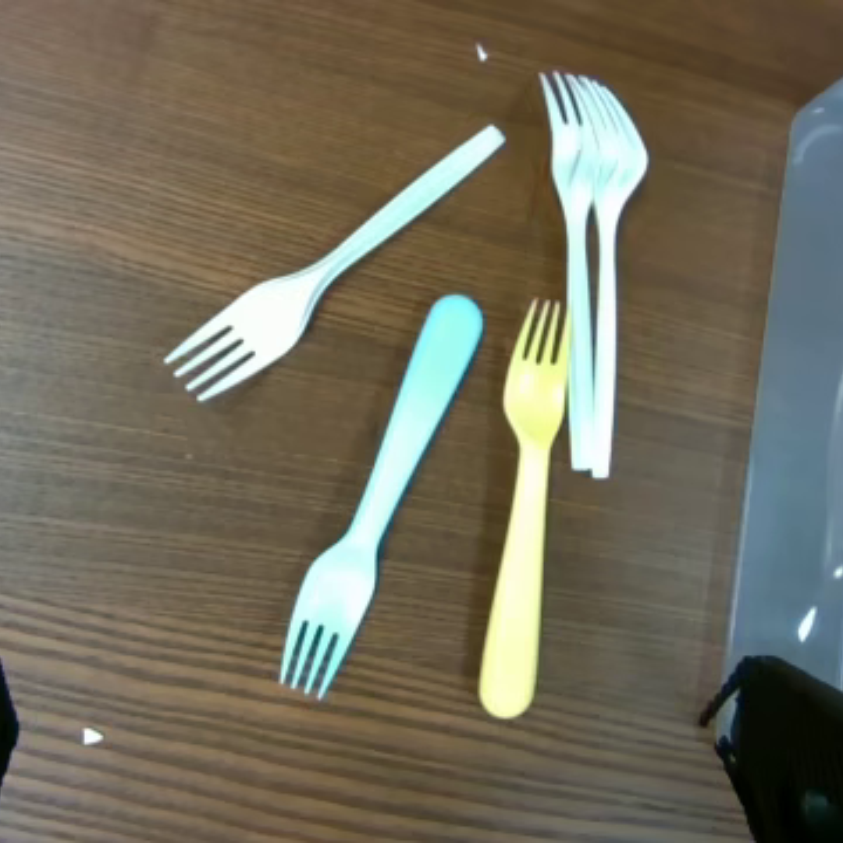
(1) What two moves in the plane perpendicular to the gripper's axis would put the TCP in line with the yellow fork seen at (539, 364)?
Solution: right by 6.5 centimetres and down by 4.0 centimetres
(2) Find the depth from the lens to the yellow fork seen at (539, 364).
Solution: 30.3 centimetres
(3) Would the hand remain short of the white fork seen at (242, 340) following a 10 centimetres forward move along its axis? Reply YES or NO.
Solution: YES
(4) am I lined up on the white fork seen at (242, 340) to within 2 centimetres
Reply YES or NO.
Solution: NO
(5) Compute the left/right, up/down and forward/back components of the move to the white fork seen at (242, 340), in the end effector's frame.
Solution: left by 4.9 centimetres, down by 2.5 centimetres and forward by 19.6 centimetres
